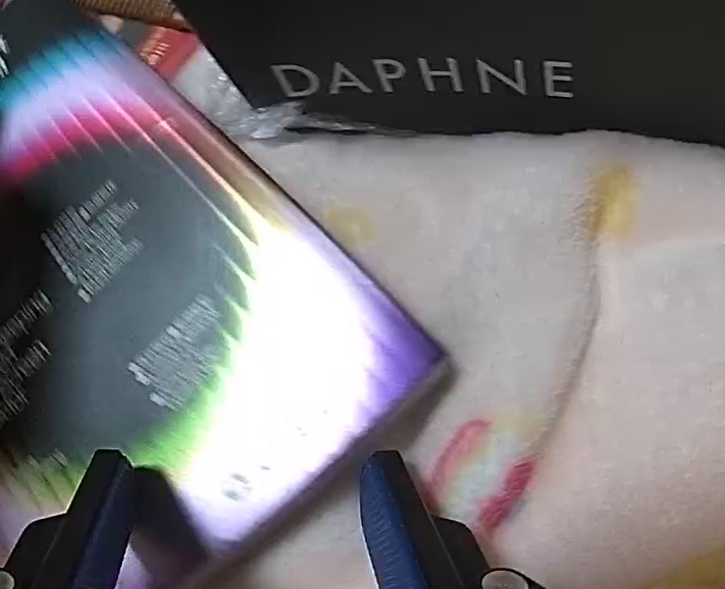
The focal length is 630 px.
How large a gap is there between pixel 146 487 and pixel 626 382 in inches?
3.77

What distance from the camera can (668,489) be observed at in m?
0.10

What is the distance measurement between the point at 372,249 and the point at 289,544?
6.4 cm

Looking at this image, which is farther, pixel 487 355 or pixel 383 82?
pixel 383 82

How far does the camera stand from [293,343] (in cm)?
12.3

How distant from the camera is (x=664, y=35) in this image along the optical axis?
0.352 feet

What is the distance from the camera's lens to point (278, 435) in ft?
0.39

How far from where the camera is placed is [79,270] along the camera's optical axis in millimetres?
134

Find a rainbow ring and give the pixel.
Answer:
(142, 268)

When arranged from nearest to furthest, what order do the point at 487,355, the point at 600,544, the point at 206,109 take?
the point at 600,544
the point at 487,355
the point at 206,109

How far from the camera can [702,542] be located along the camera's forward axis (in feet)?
0.30

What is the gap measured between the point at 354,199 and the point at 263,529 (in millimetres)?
75

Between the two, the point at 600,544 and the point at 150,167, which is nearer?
the point at 600,544

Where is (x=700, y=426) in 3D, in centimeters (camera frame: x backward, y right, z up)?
(-10.3, 6.3, -2.3)

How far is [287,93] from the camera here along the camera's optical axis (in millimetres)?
151

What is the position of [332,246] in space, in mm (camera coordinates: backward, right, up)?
(-130, -6, 10)

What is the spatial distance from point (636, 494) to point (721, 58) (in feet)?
0.28

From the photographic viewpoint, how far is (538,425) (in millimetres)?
111
